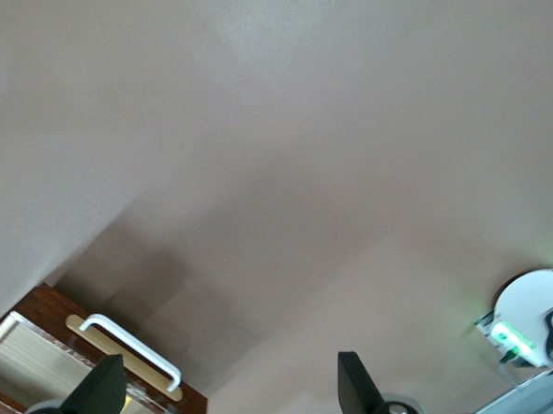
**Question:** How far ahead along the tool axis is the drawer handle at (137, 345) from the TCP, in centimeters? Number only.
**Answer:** 33.9

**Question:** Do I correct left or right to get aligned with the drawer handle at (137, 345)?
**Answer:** left

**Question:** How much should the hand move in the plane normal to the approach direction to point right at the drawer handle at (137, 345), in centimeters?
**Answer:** 15.5 left, then 15.0 down

